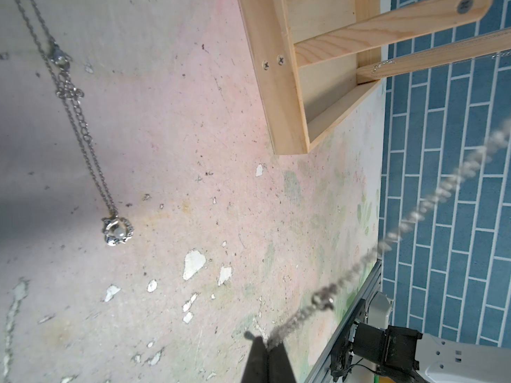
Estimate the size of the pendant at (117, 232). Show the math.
True size ≈ 1.4 cm
Edges: (116, 217), (119, 243)
Size in the image = √((119 − 116)² + (243 − 217)²) = 26 px
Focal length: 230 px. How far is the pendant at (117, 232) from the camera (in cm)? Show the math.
Depth = focal length × true size ÷ size in the image = 230 × 1.4 ÷ 26 = 12.4 cm
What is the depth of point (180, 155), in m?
0.159
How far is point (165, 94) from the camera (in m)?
0.147
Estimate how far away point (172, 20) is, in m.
0.145
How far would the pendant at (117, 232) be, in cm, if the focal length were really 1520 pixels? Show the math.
Depth = focal length × true size ÷ size in the image = 1520 × 1.4 ÷ 26 = 81.8 cm
